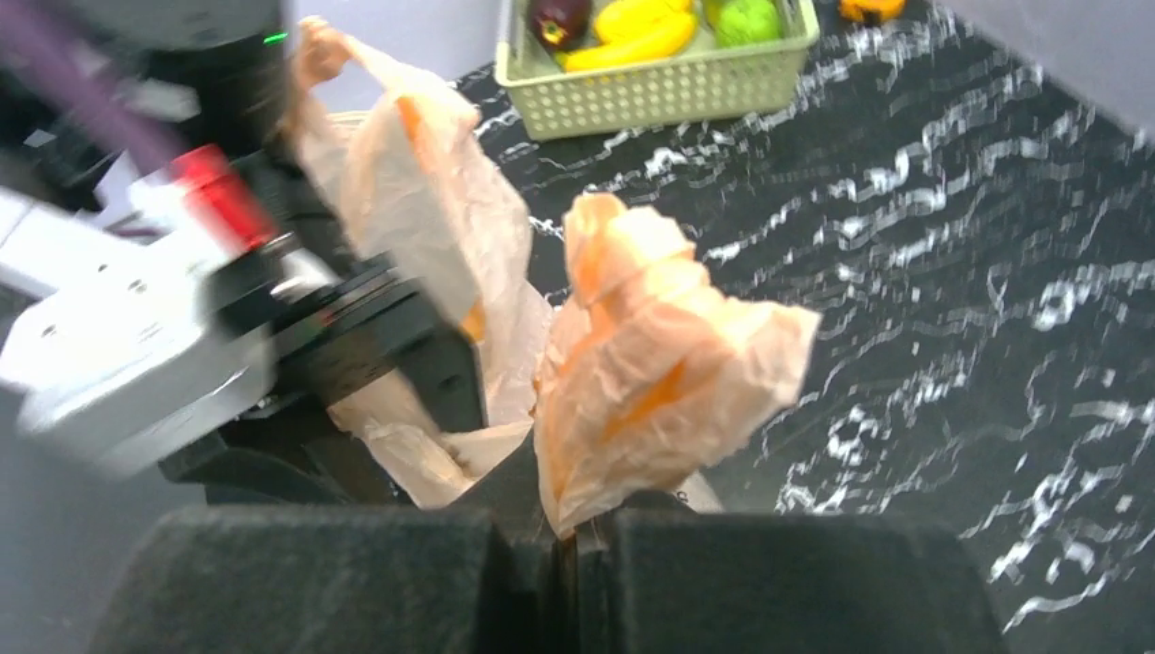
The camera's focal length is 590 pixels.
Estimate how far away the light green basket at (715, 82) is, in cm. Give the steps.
True size: about 28.6 cm
Opposite edges: (496, 70), (801, 70)
Apparent size = 801 - 496 = 305 px
Depth = focal length * true size / apparent size = 590 * 28.6 / 305 = 55.3 cm
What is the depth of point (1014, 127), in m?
0.532
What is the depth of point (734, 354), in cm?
7.2
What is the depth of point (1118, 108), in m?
0.514
